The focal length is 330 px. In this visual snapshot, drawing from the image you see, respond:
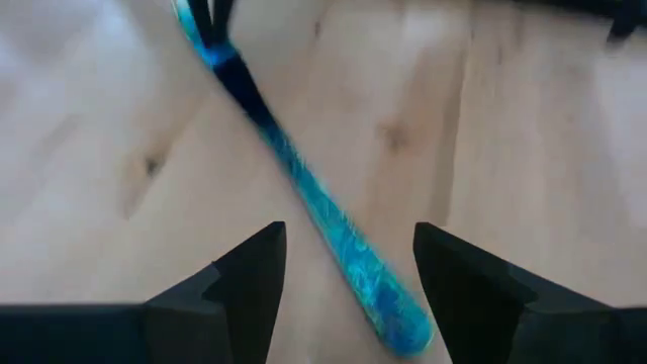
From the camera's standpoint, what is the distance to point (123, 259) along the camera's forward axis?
0.431ft

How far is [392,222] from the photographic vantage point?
5.82 inches

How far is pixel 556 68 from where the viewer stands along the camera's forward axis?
209mm

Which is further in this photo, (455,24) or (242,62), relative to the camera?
(455,24)

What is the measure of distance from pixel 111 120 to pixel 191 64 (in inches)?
2.12

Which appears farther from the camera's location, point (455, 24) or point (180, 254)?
point (455, 24)

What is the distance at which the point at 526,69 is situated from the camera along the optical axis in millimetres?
207

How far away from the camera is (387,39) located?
0.212 m

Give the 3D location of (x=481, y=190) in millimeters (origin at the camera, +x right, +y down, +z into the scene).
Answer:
(78, 5, 160)

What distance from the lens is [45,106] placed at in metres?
0.166

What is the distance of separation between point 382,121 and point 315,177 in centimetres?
5.1

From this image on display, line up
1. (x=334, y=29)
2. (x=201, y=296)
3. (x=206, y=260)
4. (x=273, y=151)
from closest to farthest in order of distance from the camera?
1. (x=201, y=296)
2. (x=206, y=260)
3. (x=273, y=151)
4. (x=334, y=29)

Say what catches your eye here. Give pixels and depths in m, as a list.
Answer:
- iridescent teal-blue knife [334,228]: 0.145 m

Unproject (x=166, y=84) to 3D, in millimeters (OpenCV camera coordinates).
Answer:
(-86, -53, 180)

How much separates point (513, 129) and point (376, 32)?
0.341 ft

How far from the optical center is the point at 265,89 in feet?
0.601

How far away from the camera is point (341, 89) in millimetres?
187
